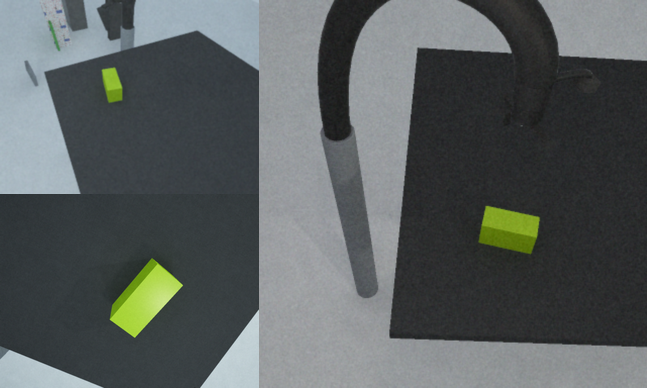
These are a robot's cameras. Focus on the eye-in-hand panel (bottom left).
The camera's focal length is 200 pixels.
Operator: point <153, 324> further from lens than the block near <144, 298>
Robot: yep
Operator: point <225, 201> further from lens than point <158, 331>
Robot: nope
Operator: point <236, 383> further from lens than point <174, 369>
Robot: yep
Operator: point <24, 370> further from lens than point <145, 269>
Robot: yep
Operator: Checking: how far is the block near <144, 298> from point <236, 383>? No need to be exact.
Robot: around 165 centimeters
